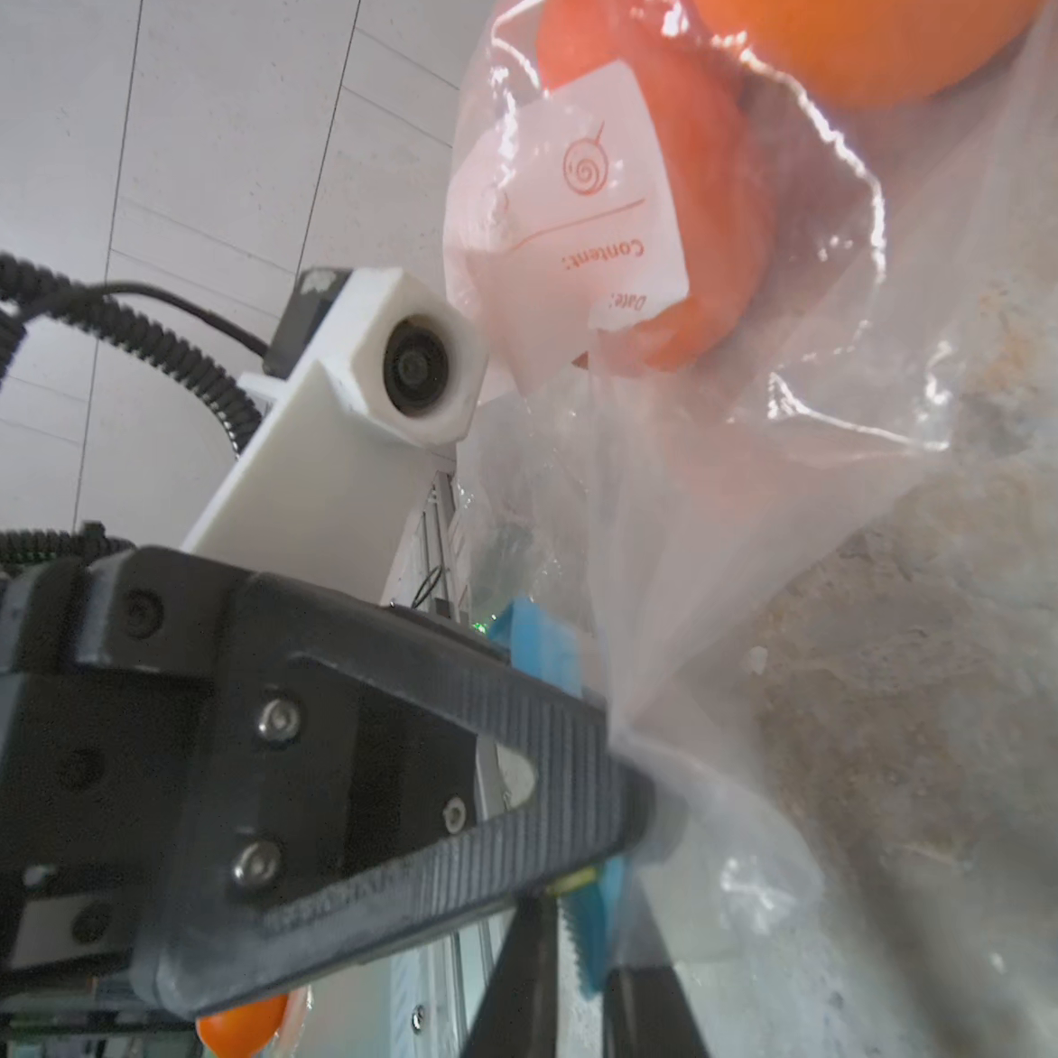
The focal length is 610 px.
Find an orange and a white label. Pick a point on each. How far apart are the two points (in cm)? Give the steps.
Orange: at (872, 40), depth ≈ 11.2 cm
White label: at (565, 236), depth ≈ 14.4 cm
Gap across the image ≈ 6.1 cm
Depth gap = 14.4 - 11.2 = 3.2 cm
Straight-line distance = √(gap across the image² + depth gap²) = √(6.1² + 3.2²) = 6.9 cm
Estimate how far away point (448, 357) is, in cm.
14.9
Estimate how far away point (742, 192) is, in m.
0.141
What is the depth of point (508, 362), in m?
0.165
